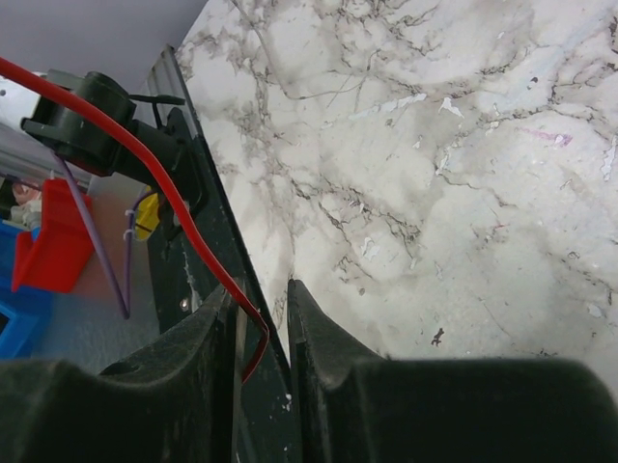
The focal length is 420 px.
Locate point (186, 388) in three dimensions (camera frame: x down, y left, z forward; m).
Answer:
(0.023, 0.018, 0.060)

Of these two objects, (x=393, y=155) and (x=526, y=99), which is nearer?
(x=526, y=99)

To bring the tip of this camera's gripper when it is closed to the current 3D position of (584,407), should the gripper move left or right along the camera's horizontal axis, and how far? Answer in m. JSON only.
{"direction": "right", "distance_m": 0.037}

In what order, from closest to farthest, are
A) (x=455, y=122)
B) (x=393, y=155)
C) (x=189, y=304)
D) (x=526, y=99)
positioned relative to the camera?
(x=526, y=99)
(x=455, y=122)
(x=393, y=155)
(x=189, y=304)

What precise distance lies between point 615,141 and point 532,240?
51 mm

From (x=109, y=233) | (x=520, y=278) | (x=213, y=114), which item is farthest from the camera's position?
(x=109, y=233)

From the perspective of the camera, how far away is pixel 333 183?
0.956ft

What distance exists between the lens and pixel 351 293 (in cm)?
25.1

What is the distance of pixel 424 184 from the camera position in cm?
24.0

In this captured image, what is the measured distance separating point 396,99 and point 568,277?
151mm

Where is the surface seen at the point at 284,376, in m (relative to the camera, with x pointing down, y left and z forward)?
(0.093, 0.016, 0.266)

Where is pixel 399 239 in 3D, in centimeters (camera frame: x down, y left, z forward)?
(0.5, -5.0, 24.0)

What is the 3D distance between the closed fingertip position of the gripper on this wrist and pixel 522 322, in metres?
0.113

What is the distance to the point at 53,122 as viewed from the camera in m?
0.372

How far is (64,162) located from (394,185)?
33.7cm

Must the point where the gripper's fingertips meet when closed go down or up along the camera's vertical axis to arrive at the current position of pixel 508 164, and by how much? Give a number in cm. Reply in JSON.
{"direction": "up", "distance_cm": 5.2}

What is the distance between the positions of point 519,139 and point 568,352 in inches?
3.97

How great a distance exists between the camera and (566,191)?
187 mm

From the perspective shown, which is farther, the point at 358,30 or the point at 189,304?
the point at 189,304

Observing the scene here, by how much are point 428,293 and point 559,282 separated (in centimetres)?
5.9

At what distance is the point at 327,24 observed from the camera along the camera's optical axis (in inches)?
14.10

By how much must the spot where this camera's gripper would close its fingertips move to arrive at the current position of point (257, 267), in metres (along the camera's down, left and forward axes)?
(0.008, 0.025, 0.174)

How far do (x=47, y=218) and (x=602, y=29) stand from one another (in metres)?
0.625

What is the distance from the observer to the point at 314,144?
320mm

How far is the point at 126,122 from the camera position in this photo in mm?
417

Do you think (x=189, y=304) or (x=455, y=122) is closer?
(x=455, y=122)

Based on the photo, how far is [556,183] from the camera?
19.1 cm
